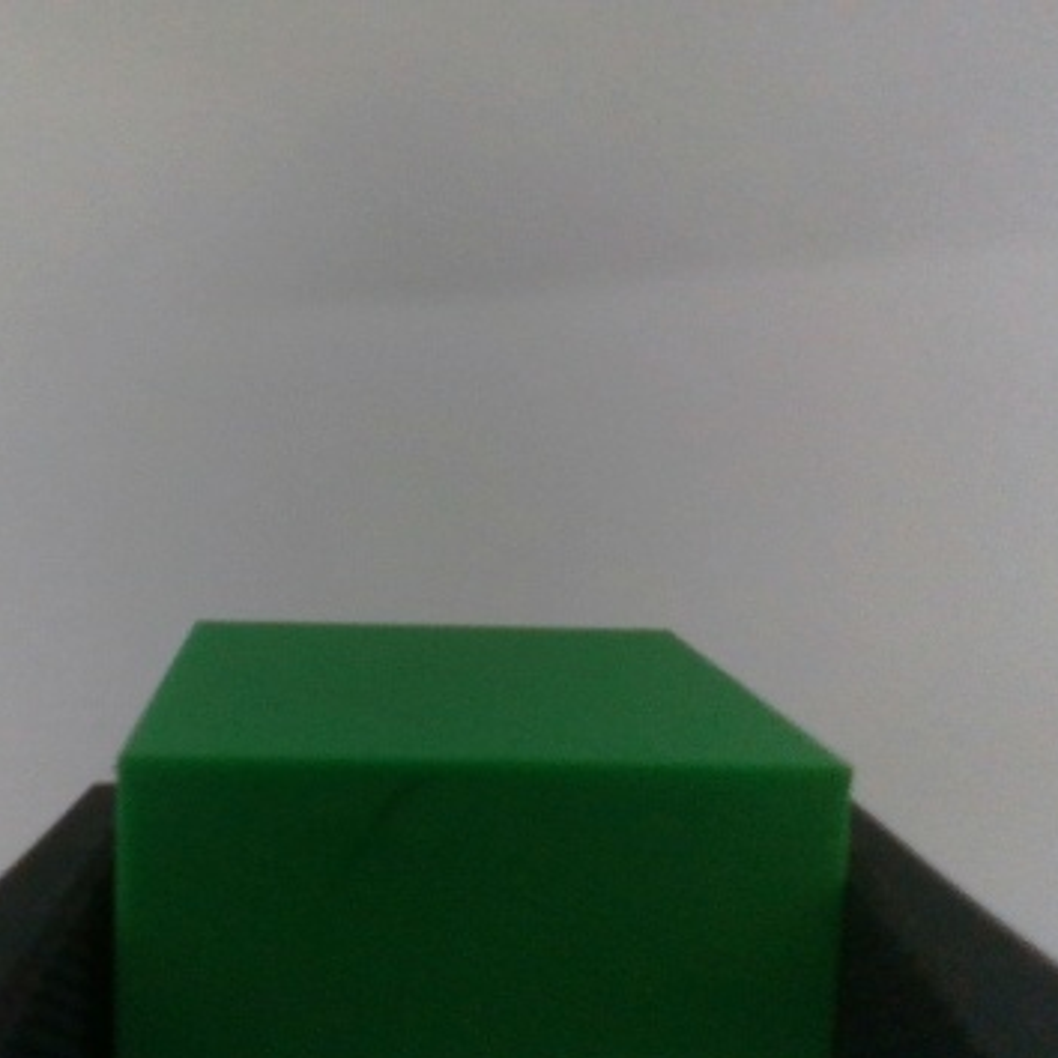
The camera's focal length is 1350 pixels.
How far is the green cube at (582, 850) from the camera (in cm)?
9.8
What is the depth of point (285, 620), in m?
0.262
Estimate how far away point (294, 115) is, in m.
0.267
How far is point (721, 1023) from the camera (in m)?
0.098
